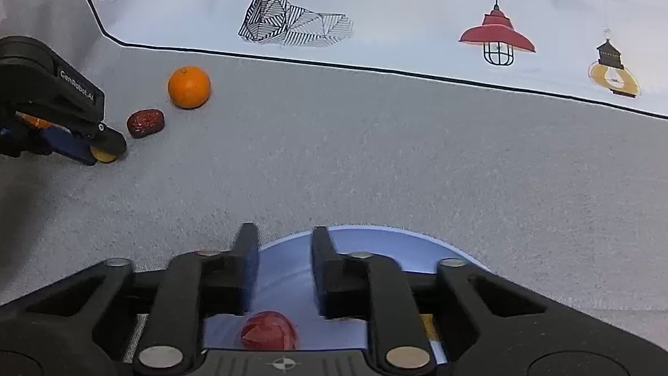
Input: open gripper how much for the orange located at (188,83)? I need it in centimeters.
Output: About 3.8cm
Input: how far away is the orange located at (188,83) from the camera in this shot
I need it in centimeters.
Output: About 35.4cm
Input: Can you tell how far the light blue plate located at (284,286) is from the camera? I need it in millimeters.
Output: About 232mm
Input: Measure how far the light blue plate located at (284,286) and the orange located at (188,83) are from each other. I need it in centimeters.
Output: About 19.8cm
